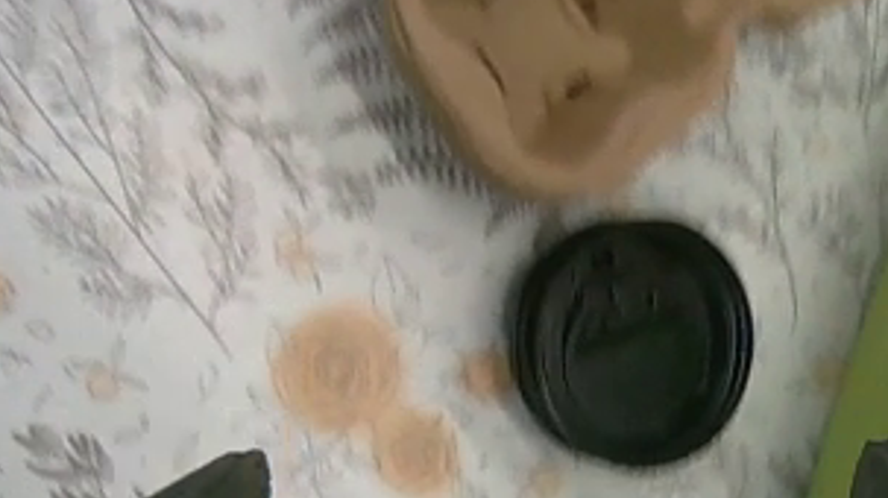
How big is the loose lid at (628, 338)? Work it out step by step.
Physical size: about 8.8 cm
Edges: (628, 221), (628, 467)
Apparent size = 467 - 221 = 246 px
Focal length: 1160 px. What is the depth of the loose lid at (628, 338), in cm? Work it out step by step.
Depth = focal length * physical size / apparent size = 1160 * 8.8 / 246 = 41.5 cm
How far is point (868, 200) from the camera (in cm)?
48.5
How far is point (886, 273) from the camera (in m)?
0.471
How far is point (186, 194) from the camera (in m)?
0.387
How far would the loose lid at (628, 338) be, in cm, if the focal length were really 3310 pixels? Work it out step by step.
Depth = focal length * physical size / apparent size = 3310 * 8.8 / 246 = 118.4 cm
